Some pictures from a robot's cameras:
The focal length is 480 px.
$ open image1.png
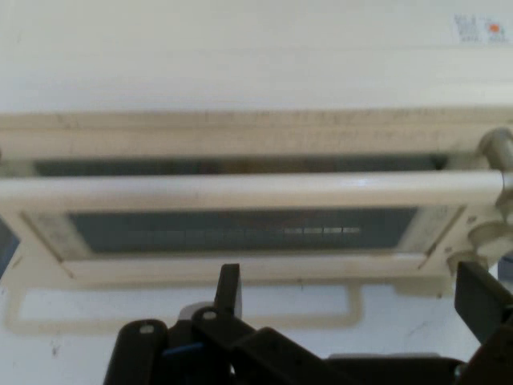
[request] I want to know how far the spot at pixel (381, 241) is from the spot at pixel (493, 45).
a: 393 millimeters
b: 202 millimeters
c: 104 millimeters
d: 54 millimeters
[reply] b
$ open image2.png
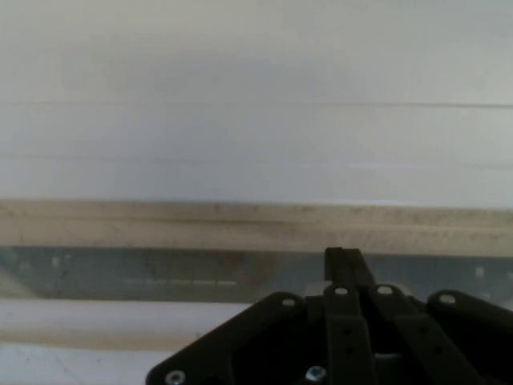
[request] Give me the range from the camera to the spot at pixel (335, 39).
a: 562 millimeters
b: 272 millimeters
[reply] b
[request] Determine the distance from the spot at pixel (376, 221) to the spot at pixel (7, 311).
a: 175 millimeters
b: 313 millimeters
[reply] a
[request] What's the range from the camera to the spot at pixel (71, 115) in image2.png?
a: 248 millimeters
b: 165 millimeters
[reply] a
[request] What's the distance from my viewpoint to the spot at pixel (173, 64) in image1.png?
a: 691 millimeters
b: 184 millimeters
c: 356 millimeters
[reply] c
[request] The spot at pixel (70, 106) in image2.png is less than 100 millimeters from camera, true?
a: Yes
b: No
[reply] b
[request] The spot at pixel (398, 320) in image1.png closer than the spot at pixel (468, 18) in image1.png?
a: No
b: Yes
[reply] a
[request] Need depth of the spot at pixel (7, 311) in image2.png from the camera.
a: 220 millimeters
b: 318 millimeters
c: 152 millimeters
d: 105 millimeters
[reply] a
